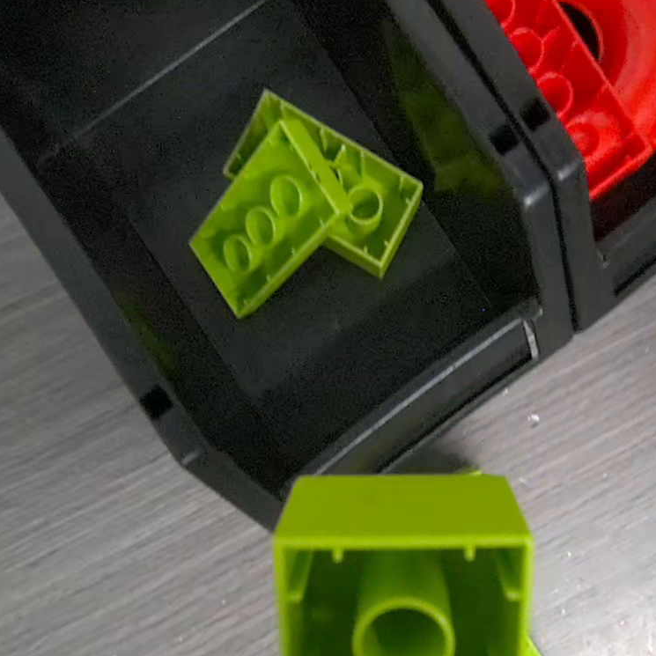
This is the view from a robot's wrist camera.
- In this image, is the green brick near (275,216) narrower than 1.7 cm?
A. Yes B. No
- B
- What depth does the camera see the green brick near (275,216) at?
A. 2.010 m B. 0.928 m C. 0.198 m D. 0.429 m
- C
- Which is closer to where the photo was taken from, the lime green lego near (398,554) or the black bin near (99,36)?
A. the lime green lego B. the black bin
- A
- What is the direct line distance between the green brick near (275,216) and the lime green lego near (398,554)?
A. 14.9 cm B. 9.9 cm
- A
